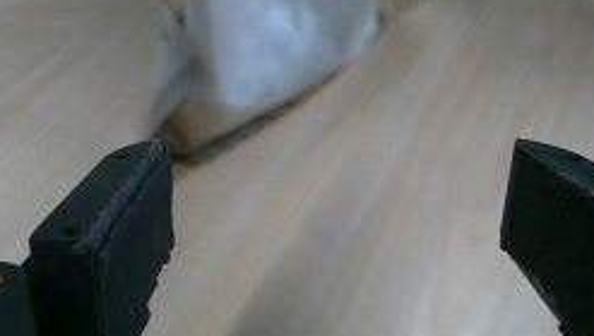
**Tell me the distance from the viewpoint to point <429, 253>.
A: 0.175 meters B: 0.086 meters**
A: 0.175 meters

**Tell me the distance from the viewpoint to point <123, 162>.
A: 0.088 meters B: 0.188 meters**
A: 0.088 meters

**Tell me the distance from the viewpoint to point <239, 318>.
A: 0.150 meters B: 0.038 meters C: 0.060 meters D: 0.095 meters**
A: 0.150 meters

**Tell me the distance from the viewpoint to point <426, 241>.
A: 0.177 meters B: 0.087 meters C: 0.733 meters D: 0.360 meters**
A: 0.177 meters

**Tell me the distance from the viewpoint to point <85, 164>.
A: 0.054 meters B: 0.286 meters C: 0.165 meters D: 0.095 meters**
C: 0.165 meters

**Tell me the distance from the viewpoint to point <455, 200>.
A: 0.470 meters B: 0.120 meters C: 0.298 meters D: 0.189 meters**
D: 0.189 meters

**Would you say point <592, 248> sits under 0.11 meters away from the camera?
A: No B: Yes**
B: Yes

